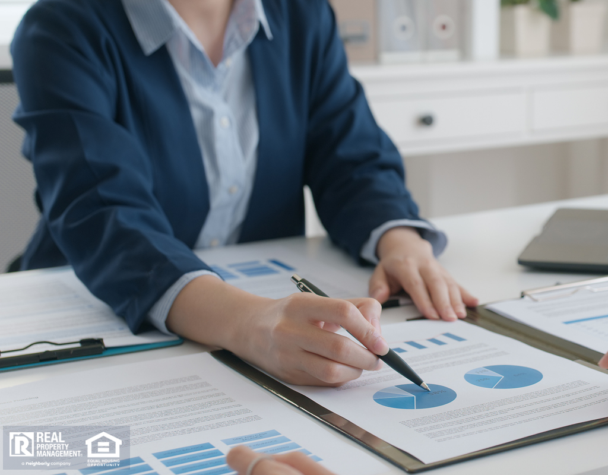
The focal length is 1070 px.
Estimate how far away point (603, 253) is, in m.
1.15
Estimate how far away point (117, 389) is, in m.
0.88
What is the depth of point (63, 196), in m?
1.12
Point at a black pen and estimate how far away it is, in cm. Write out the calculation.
Position in the image: (386, 357)
Opposite edges: (294, 275), (430, 390)
Size in pixels = sqrt((430 - 294)^2 + (390 - 275)^2) = 178 px
True size: about 14.3 cm
Depth = focal length * true size / size in pixels = 1070 * 14.3 / 178 = 86.0 cm
